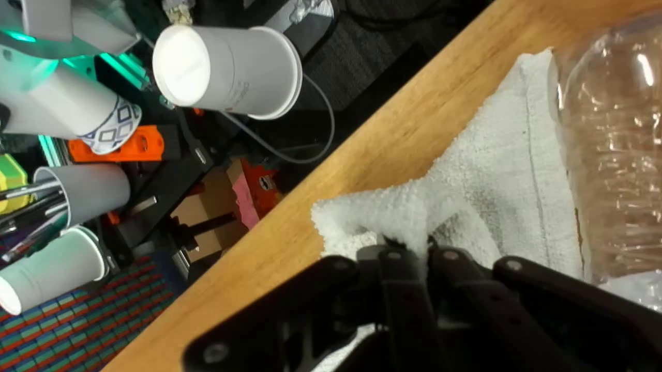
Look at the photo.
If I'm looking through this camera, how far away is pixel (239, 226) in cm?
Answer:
136.2
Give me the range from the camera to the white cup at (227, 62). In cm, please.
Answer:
29.5
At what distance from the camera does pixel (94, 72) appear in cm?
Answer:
43.2
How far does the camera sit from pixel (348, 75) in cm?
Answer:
115.7
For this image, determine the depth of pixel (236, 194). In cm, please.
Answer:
138.2
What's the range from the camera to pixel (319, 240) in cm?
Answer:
25.3
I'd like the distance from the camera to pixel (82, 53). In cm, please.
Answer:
38.3
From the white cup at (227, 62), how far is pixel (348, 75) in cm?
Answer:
90.6
